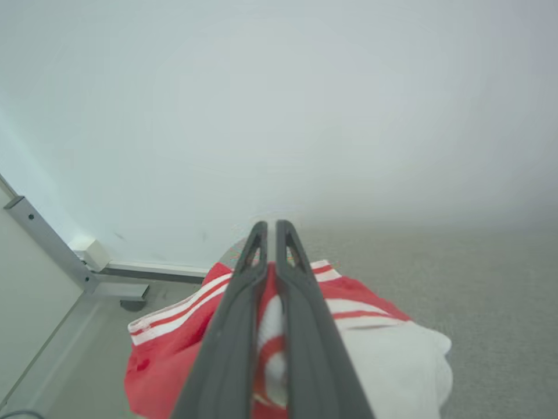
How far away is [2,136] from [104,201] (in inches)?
9.50

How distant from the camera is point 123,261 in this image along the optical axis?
31.26 inches

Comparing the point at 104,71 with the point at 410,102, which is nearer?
the point at 410,102

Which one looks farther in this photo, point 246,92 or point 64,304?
point 64,304

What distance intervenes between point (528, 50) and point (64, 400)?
1.019 m

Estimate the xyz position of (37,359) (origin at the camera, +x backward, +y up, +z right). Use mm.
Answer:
(-602, -354, -569)

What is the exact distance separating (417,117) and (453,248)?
0.629ft

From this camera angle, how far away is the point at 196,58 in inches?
16.94

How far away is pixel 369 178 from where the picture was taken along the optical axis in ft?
1.583

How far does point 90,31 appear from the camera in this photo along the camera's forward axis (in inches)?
17.10

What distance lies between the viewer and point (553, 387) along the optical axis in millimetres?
205

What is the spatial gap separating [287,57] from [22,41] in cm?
47.3

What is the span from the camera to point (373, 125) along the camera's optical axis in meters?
0.433

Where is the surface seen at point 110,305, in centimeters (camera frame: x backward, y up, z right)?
(-77.9, -28.0, -49.1)

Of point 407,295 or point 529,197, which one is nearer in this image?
point 407,295

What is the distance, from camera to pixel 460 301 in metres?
0.279

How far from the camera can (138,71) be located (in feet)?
1.511
